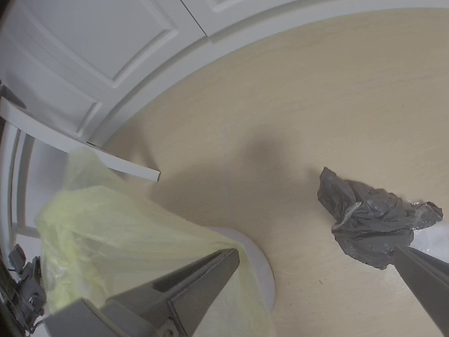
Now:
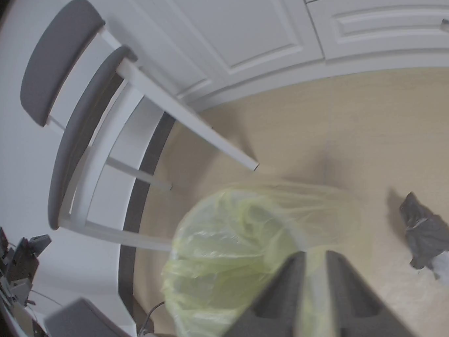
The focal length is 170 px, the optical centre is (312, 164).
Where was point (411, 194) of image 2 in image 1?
[326, 171]
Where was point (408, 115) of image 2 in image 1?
[316, 71]
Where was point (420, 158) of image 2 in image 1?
[341, 118]
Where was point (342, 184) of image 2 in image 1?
[249, 180]
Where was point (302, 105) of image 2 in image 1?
[193, 98]
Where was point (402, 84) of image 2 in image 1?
[305, 40]
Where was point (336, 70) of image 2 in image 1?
[226, 46]
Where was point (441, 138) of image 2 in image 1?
[364, 87]
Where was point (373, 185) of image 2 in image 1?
[287, 170]
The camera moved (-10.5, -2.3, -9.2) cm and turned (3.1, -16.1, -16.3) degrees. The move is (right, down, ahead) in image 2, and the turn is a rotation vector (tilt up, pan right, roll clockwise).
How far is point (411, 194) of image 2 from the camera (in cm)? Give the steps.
In image 1: (326, 171)
Lens distortion: too large to triangulate
Depth by eye ≈ 25.5 cm
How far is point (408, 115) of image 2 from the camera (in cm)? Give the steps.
In image 1: (316, 71)
Lens distortion: too large to triangulate
Depth by eye ≈ 41.0 cm
